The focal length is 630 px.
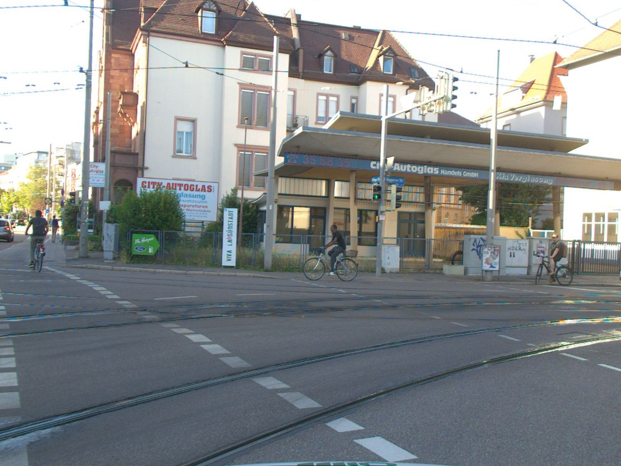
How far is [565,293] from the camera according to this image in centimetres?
1762

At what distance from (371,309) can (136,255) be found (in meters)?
14.5

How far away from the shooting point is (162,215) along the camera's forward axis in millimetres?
24172

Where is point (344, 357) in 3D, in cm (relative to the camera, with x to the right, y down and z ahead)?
(41, 144, 760)

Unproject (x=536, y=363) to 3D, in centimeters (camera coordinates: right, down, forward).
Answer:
(278, 153, 771)

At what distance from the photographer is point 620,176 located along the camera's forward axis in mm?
28982

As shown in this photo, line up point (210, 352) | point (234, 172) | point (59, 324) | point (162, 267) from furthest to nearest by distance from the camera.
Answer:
1. point (234, 172)
2. point (162, 267)
3. point (59, 324)
4. point (210, 352)

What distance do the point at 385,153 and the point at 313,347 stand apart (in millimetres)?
14782

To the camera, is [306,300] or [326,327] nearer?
[326,327]

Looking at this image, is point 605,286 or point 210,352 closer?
point 210,352

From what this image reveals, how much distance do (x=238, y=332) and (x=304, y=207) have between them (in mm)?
29911

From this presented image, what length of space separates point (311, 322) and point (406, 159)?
1603cm

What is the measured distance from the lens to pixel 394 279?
69.8 ft

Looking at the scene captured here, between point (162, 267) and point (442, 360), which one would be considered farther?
point (162, 267)

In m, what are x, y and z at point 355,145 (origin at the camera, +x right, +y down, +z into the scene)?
(1.69, -3.15, 23.64)

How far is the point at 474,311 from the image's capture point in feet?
41.4

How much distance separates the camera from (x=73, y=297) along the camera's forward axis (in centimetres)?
1264

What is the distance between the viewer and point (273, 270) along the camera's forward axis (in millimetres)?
22699

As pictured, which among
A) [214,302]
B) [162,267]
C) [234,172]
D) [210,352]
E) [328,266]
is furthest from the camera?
[234,172]

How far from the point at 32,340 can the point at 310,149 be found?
17013mm

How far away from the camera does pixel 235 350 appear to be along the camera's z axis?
7773 mm

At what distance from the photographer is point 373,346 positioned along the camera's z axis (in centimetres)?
855

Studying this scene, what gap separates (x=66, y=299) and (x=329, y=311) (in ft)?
17.0
